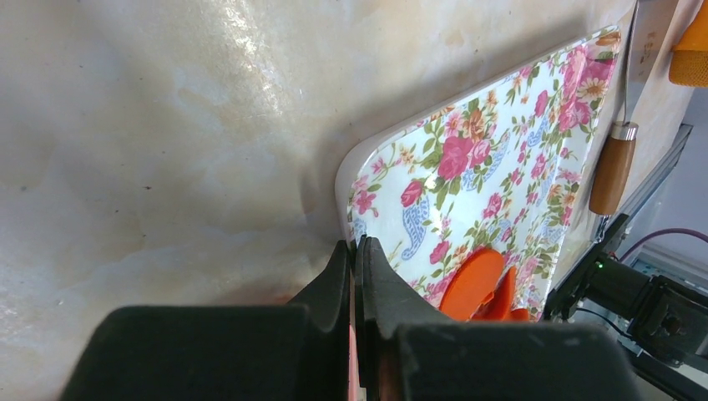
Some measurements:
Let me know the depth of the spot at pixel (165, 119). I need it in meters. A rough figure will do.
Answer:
0.09 metres
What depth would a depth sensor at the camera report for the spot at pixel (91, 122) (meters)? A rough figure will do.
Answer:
0.08 metres
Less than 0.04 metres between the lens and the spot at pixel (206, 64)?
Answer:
no
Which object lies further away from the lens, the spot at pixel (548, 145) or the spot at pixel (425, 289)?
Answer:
the spot at pixel (548, 145)
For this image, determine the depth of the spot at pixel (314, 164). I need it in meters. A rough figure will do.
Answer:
0.13 metres
